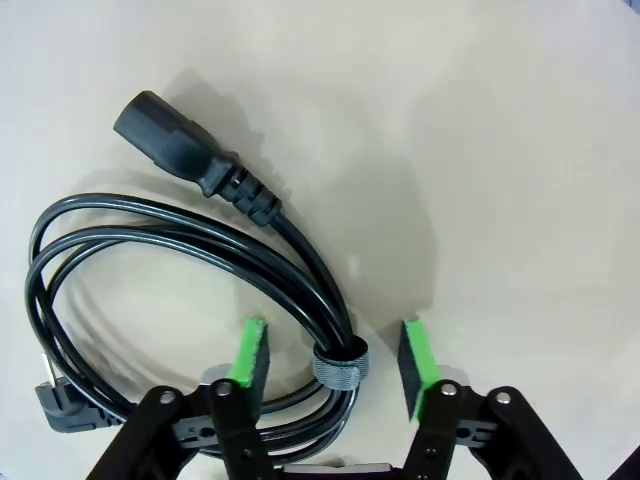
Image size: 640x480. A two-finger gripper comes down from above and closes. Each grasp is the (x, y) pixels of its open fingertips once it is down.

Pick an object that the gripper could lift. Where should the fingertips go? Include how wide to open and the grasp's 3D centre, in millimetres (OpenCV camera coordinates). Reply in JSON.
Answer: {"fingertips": [[39, 189], [114, 268]], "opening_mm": 54, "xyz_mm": [-110, -9, 134]}

